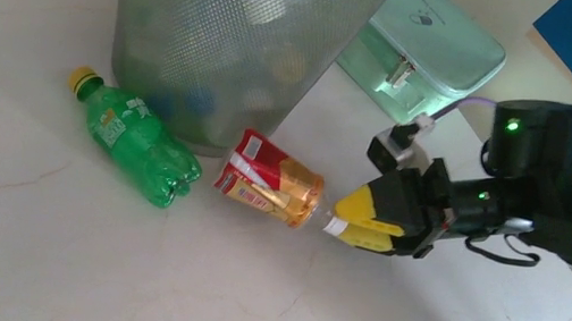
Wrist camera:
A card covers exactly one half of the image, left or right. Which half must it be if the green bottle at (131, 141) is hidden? left
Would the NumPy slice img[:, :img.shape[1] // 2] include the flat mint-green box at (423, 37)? no
